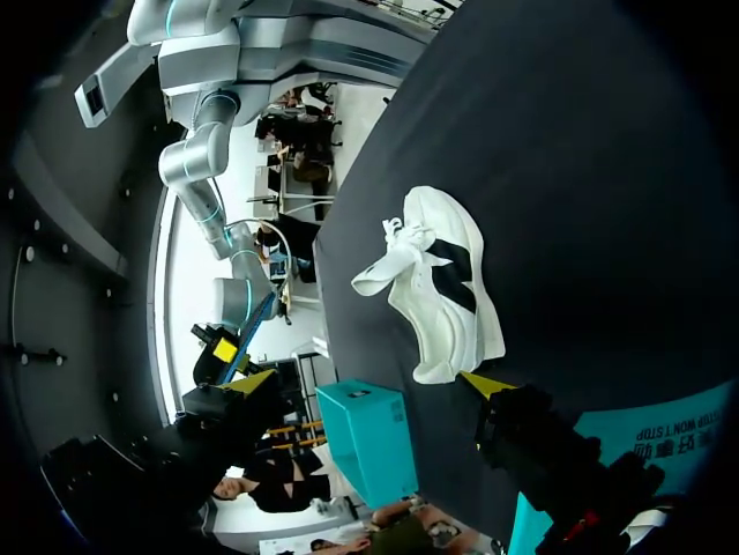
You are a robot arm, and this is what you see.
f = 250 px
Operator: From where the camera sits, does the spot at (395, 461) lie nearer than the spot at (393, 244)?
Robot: No
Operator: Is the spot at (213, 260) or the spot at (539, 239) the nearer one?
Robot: The spot at (539, 239)
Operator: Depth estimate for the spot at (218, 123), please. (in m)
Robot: 0.437 m
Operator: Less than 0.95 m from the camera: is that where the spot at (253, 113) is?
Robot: Yes
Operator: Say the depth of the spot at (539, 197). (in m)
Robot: 0.216 m
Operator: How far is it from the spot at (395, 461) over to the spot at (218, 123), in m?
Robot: 0.943 m
